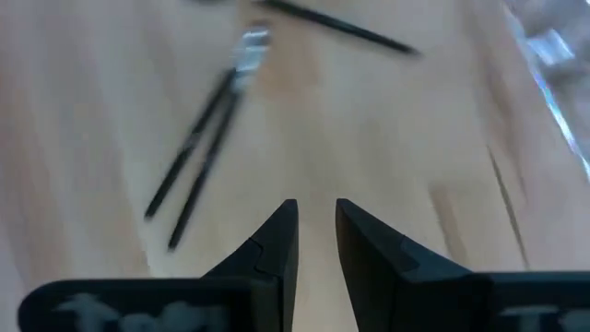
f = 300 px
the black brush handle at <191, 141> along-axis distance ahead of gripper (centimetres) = 7.9
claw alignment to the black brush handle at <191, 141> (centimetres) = left: 7.3, up: 0.5
